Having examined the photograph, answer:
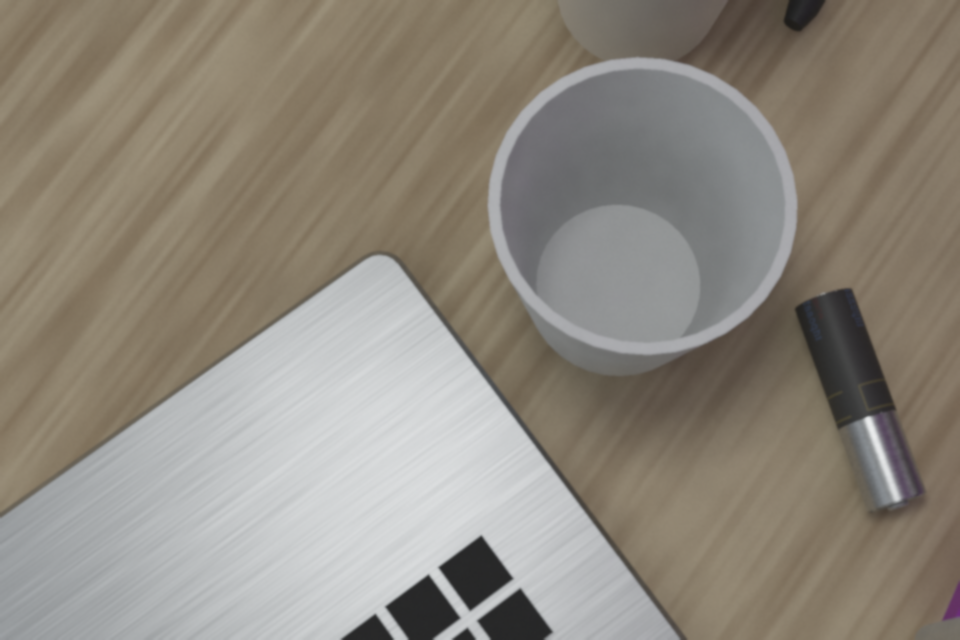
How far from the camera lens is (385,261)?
546 mm

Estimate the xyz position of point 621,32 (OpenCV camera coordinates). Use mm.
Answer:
(42, -85, 538)

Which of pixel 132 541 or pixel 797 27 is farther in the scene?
pixel 797 27

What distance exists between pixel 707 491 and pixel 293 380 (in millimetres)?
128

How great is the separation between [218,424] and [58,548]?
5.8 centimetres

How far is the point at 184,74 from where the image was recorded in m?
0.572

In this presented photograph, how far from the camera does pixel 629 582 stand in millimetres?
525

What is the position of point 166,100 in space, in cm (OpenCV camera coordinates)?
(-9.9, -6.9, 57.0)

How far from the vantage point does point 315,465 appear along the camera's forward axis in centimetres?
53.2

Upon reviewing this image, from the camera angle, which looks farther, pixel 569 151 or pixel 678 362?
pixel 678 362

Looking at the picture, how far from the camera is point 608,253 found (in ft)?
1.820

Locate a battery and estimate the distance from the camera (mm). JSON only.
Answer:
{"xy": [860, 400], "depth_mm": 530}

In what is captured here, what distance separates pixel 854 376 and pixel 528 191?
0.369 feet

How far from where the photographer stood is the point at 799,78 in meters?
0.572

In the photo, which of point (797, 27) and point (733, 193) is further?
point (797, 27)

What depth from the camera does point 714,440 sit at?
546 mm

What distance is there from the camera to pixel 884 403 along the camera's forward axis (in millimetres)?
531

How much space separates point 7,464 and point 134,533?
4.8 cm
